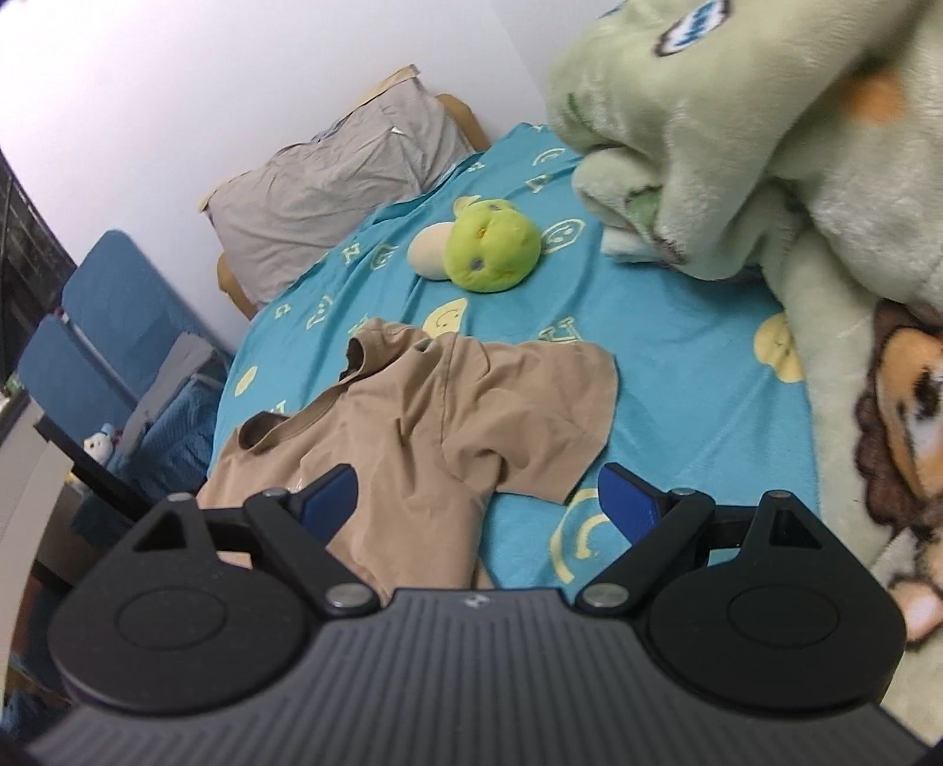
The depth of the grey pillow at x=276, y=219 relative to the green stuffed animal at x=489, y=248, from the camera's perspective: farther.
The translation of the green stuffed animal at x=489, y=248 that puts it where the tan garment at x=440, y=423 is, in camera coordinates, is 1.7 in left, 7.4 in down and 5.5 in back.
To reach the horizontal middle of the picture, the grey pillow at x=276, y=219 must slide right.
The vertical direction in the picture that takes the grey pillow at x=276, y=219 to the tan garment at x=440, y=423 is down.
